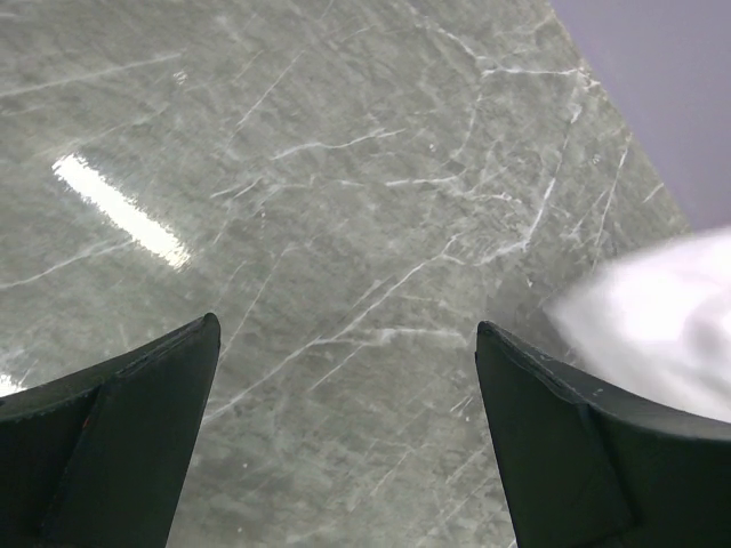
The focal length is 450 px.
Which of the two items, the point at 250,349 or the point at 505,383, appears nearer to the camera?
the point at 505,383

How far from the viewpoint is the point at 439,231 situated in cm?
41.6

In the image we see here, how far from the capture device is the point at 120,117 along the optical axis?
29.2 centimetres

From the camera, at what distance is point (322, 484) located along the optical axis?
34.5 cm

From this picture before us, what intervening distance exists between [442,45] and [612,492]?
45.0cm

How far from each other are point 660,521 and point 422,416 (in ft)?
1.134

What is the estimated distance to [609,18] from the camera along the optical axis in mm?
503

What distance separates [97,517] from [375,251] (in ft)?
1.019

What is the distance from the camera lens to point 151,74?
0.302 m

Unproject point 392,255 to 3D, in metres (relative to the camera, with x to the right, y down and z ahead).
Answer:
(0.025, -0.019, 0.389)

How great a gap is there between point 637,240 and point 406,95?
0.380m

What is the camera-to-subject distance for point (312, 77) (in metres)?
0.362

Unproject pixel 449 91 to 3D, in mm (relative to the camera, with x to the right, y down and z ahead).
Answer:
(83, -180, 433)

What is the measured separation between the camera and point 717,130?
531 millimetres

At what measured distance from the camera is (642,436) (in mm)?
60

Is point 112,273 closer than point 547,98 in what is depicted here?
Yes

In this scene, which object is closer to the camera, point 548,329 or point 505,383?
point 505,383

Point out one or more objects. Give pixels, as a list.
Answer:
- white shirt (663, 308)
